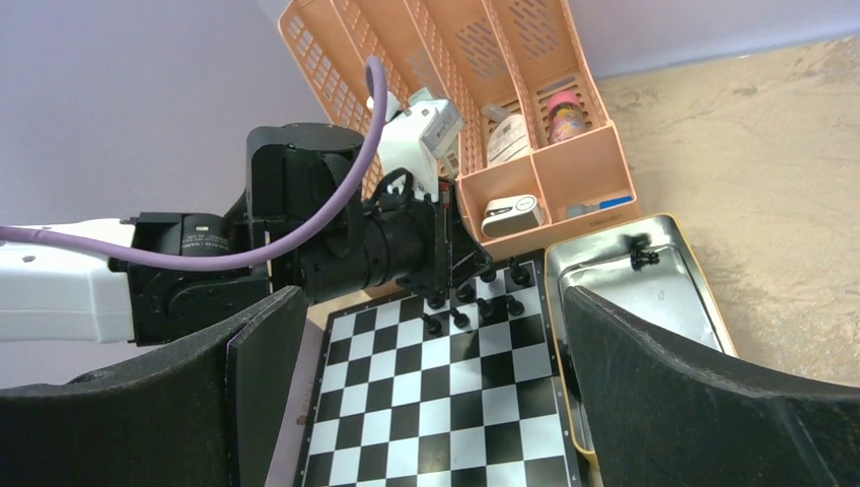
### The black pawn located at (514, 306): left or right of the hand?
Right.

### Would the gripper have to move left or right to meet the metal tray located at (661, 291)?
Right.

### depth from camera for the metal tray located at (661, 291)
386 mm.

